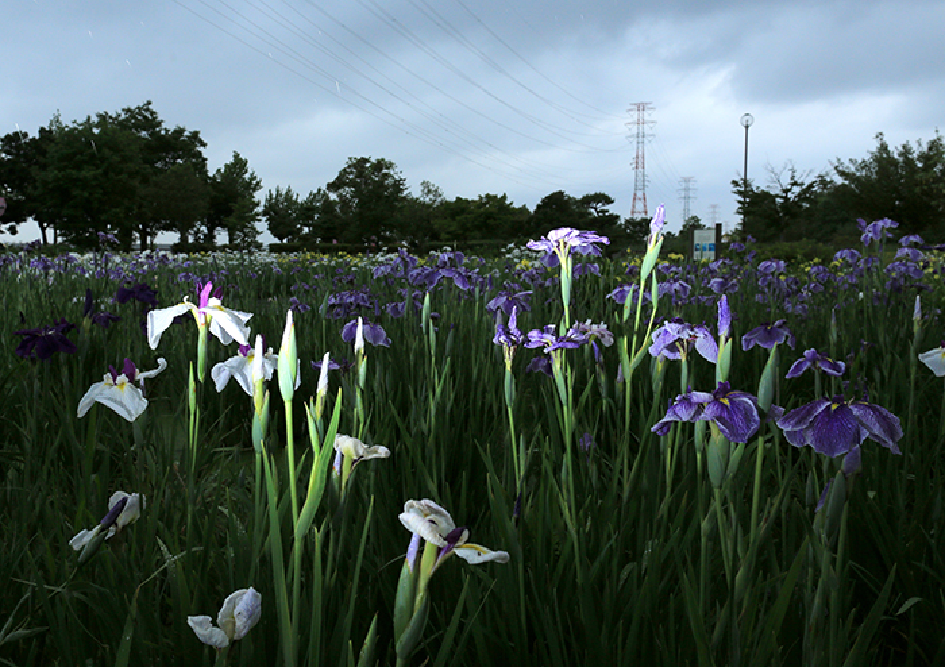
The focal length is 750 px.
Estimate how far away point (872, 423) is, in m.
0.859
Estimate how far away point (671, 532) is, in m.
0.926
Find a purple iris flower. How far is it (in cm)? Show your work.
Position in the image: (840, 425)
Edge pixels: (776, 423), (901, 427)
Apparent size = √((901 − 776)² + (427 − 423)²) = 125 px
Physical size ≈ 14.3 cm
Distance = focal length × physical size / apparent size = 750 × 14.3 / 125 = 85.8 cm
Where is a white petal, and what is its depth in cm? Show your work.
Position in the image: (479, 554)
Edge pixels: (452, 550), (508, 558)
Apparent size = √((508 − 452)² + (558 − 550)²) = 57 px
Physical size ≈ 6.2 cm
Distance = focal length × physical size / apparent size = 750 × 6.2 / 57 = 81.6 cm
